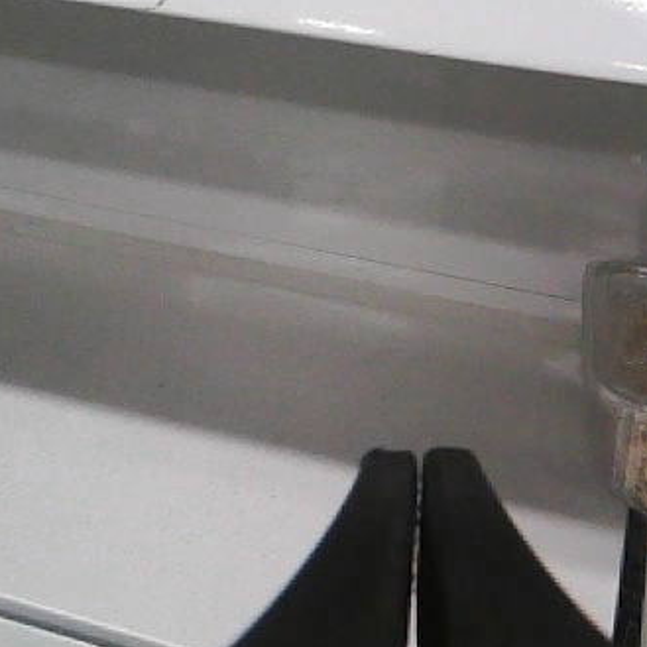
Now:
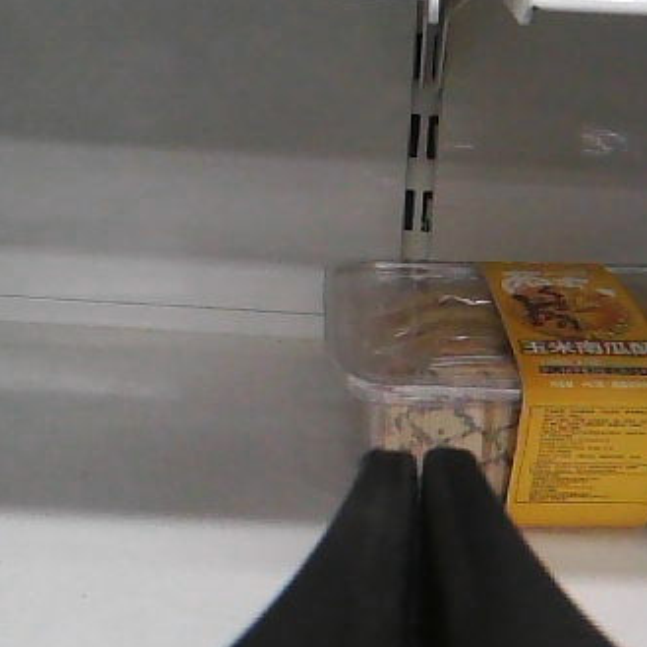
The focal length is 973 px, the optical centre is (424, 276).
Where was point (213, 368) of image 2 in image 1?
[466, 339]
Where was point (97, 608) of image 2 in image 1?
hidden
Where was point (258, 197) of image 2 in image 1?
[528, 181]
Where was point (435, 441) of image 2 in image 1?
out of view
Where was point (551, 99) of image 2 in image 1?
out of view
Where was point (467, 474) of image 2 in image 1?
on the gripper
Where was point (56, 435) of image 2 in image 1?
[325, 385]
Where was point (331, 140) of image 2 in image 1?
[607, 134]
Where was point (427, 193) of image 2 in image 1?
out of view
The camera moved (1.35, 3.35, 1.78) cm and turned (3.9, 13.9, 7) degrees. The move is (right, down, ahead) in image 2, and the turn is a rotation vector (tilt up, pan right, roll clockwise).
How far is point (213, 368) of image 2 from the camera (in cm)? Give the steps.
In image 1: (466, 339)
Lens distortion: small
With the camera's turn undone = (466, 339) rotated by (-3.9, -13.9, -7) degrees = (239, 417)
Disparity in y = 417 − 368 = 49 px
Pixels from centre = 417 − 276 = 141 px
Depth = (focal length × move down − pixels from centre × move ahead) / disparity = (973 × 3.35 − 141 × 1.78) / 49 = (3259.55 − 250.98) / 49 = 3008.57 / 49 = 61.4 cm
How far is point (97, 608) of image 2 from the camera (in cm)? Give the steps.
In image 1: hidden, so can't triangulate
Depth by eye ≈ 41.1 cm
